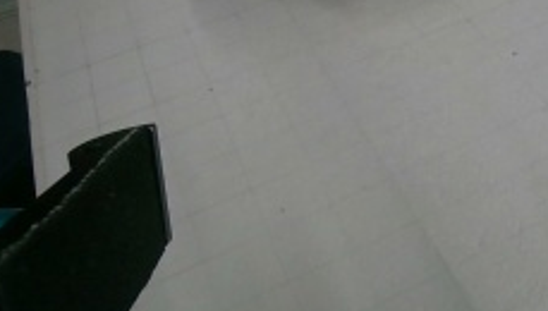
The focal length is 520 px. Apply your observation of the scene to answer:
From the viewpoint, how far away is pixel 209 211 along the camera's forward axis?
0.195 m

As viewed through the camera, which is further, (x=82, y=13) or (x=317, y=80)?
(x=82, y=13)

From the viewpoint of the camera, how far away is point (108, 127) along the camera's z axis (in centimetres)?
22.8

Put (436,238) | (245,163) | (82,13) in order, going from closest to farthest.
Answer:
(436,238) < (245,163) < (82,13)

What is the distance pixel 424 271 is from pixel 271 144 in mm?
77

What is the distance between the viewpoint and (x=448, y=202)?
0.581 feet

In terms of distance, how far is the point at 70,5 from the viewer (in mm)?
282

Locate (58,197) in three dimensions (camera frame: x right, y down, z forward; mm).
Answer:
(-27, 5, 71)

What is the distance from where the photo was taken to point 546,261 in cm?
15.8

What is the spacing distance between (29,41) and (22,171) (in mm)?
82

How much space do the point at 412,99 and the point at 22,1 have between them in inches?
8.47

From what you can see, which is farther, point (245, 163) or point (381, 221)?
point (245, 163)

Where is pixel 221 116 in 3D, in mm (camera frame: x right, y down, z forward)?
(-21, -17, 220)

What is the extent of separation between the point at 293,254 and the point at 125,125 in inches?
3.73

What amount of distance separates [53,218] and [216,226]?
124 millimetres

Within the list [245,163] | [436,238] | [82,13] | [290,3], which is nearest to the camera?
[436,238]

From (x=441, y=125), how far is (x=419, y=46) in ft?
0.146

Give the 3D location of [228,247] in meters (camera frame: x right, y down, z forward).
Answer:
(-0.015, 0.031, 0.185)

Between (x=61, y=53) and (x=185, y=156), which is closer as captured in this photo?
(x=185, y=156)

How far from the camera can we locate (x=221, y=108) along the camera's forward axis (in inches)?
8.74

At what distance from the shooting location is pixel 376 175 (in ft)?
0.620

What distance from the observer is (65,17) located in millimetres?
278

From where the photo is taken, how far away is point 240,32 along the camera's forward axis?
0.247 m
